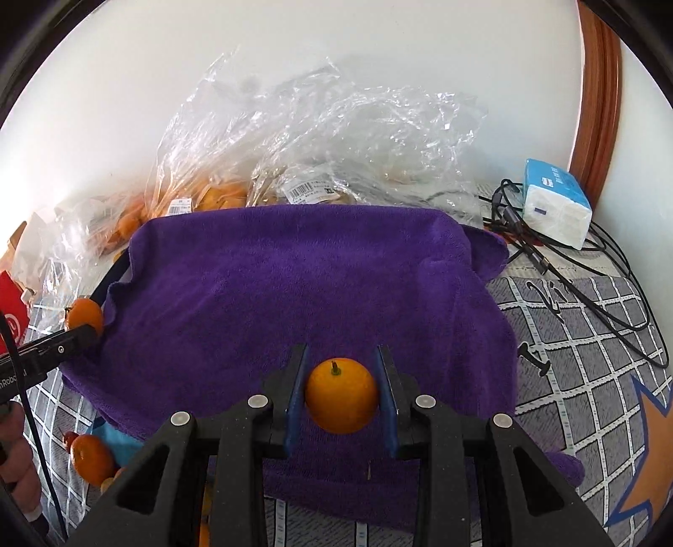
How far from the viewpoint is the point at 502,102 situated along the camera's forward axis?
0.251 meters

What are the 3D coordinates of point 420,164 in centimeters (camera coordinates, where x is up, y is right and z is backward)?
(14.1, 9.1, -26.7)

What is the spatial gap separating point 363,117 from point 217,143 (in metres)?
0.191

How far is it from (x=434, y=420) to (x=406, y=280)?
0.450ft

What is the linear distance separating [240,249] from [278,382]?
0.179m

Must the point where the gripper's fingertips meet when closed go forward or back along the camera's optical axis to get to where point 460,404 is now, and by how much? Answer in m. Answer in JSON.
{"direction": "back", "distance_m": 0.022}

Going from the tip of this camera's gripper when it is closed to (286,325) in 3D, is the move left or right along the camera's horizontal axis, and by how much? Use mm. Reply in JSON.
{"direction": "left", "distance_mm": 39}

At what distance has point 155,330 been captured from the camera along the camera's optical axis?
17.6 cm

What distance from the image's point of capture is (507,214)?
229 millimetres

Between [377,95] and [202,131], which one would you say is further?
[202,131]

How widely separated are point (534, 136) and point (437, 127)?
23.5 centimetres

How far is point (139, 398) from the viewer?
13.5 centimetres

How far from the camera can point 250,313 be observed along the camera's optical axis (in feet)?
0.601

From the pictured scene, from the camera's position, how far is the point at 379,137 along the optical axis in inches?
9.93

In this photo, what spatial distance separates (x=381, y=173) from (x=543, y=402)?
10.43 inches

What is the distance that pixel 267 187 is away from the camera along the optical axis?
25.6 centimetres

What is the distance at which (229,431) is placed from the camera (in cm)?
6.0

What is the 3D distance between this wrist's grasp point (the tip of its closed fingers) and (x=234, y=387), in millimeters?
75

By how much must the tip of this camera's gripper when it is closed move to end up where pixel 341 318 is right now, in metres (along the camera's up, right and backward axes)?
(0.014, -0.001, -0.047)

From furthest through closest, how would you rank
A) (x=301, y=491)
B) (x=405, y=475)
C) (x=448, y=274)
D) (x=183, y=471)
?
(x=448, y=274), (x=405, y=475), (x=301, y=491), (x=183, y=471)

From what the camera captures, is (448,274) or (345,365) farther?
(448,274)

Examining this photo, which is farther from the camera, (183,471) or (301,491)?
(301,491)

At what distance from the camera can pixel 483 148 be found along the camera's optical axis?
0.306 meters

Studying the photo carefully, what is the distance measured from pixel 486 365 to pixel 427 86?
33.9 cm

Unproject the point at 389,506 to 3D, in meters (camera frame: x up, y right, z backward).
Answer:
(-0.087, 0.019, -0.073)

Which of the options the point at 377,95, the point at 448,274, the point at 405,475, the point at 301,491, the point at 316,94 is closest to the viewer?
the point at 301,491

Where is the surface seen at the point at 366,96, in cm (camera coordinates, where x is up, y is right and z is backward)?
(20.0, 2.6, -22.0)
